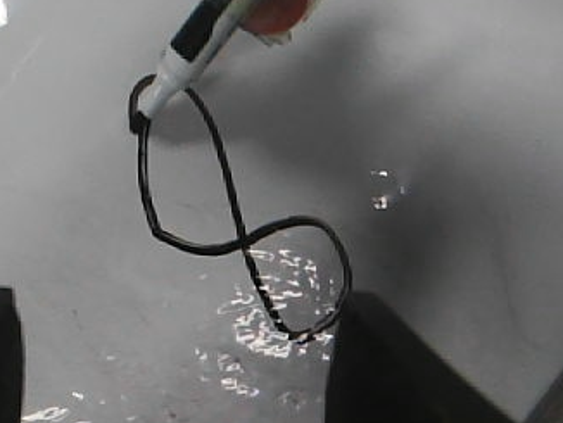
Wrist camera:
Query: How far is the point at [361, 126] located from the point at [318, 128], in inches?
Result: 0.9
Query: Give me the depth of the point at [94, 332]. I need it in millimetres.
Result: 247
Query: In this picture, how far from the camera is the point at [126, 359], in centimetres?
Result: 25.0
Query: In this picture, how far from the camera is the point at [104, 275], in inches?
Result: 10.1
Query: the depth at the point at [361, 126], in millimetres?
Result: 343
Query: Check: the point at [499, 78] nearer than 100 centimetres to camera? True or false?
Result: true
